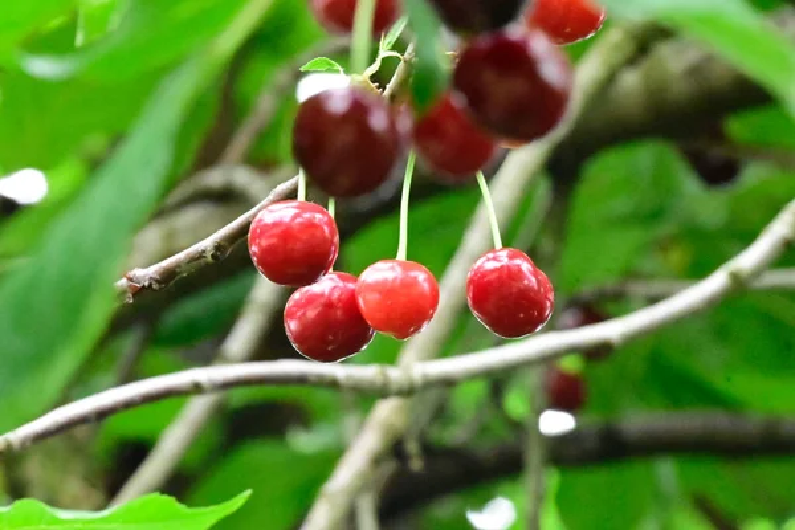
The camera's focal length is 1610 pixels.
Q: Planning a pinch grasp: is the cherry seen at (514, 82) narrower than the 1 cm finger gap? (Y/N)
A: N
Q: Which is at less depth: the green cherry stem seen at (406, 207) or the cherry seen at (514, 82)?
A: the cherry
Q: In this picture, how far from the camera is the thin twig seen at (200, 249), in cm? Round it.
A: 35 cm
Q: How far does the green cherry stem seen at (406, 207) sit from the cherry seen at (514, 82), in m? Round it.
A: 0.13 m
